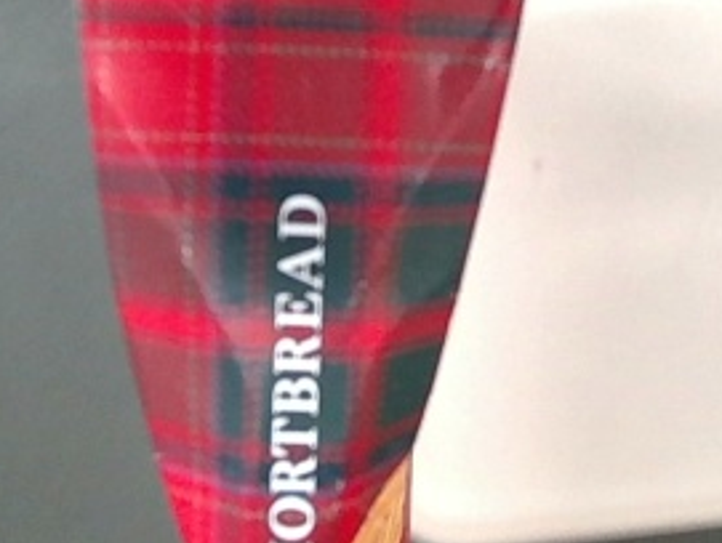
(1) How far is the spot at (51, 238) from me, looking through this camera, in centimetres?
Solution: Roughly 35.9 cm from the viewpoint.
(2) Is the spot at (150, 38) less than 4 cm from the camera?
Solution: No.
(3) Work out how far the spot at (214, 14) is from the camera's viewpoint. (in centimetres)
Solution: Depth: 8.5 cm.
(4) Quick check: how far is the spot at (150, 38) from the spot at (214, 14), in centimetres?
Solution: Close to 0.6 cm.
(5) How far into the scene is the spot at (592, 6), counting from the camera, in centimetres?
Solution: The spot at (592, 6) sits about 34.2 cm away.
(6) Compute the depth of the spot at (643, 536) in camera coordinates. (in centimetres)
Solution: 39.0 cm or so.
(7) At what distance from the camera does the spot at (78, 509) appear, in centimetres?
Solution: Approximately 38.4 cm.
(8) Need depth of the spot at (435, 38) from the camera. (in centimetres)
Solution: The spot at (435, 38) sits about 8.8 cm away.
